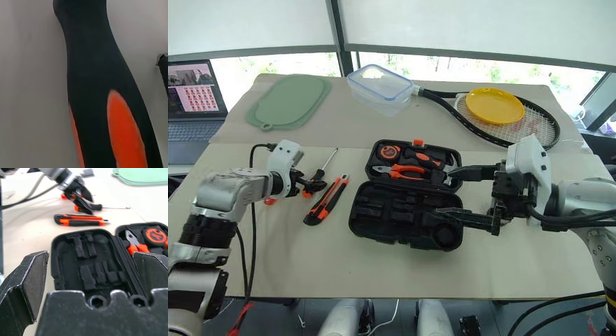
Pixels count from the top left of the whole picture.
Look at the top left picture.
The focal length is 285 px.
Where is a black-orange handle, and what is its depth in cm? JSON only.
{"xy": [108, 113], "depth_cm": 8.2}
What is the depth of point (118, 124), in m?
0.08
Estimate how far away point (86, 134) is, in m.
0.08
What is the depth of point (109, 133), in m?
0.08
